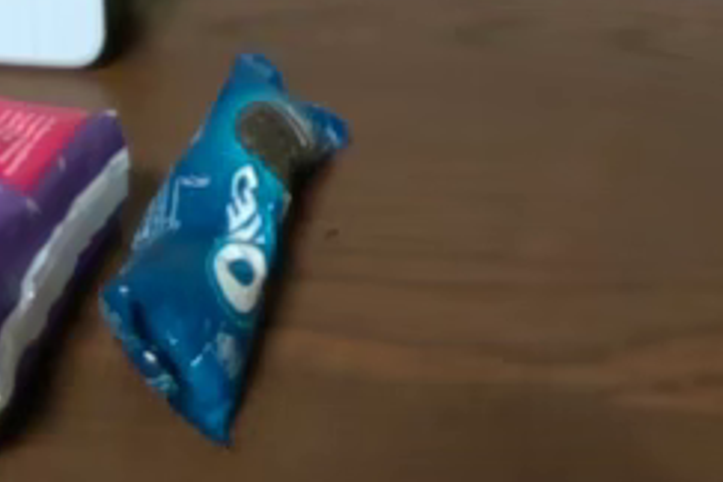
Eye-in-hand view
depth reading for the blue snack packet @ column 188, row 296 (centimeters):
30.1
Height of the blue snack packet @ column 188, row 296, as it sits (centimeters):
3.6
